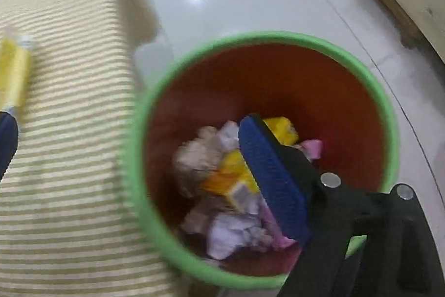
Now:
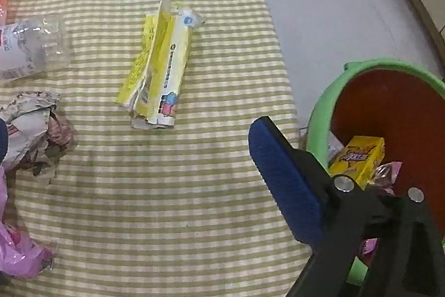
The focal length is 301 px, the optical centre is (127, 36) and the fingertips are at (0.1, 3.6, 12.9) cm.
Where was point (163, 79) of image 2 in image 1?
[6, 95]
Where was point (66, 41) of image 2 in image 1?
out of view
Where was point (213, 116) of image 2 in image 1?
[53, 121]
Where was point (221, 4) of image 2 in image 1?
[73, 21]
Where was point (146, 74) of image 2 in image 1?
out of view
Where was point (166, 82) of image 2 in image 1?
[8, 98]
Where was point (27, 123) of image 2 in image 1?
out of view
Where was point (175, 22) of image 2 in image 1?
[17, 47]
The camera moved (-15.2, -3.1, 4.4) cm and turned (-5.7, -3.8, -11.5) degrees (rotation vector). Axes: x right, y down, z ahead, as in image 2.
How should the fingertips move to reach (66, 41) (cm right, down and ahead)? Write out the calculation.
Match in image 1: out of view, so can't triangulate
Depth by eye ≈ 31.8 cm
Right of the camera = (x − centre x) × depth ÷ focal length = (66 − 127) × 31.8 ÷ 301 = -6.4 cm
Down from the camera = (y − centre y) × depth ÷ focal length = (41 − 36) × 31.8 ÷ 301 = 0.5 cm
From the fingertips = (right, down, depth) − fingertips = (-6.4, 0.5, 31.8) − (0.1, 3.6, 12.9) = (-6.5, -3.1, 18.9) cm
Between the fingers? no
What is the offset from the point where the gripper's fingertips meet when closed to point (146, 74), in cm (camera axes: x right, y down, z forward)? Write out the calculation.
Match in image 1: out of view, so can't triangulate
Depth by eye ≈ 26.1 cm
Right of the camera = (x − centre x) × depth ÷ focal length = (146 − 127) × 26.1 ÷ 301 = 1.6 cm
Down from the camera = (y − centre y) × depth ÷ focal length = (74 − 36) × 26.1 ÷ 301 = 3.3 cm
From the fingertips = (right, down, depth) − fingertips = (1.6, 3.3, 26.1) − (0.1, 3.6, 12.9) = (1.5, -0.3, 13.2) cm
Between the fingers? no
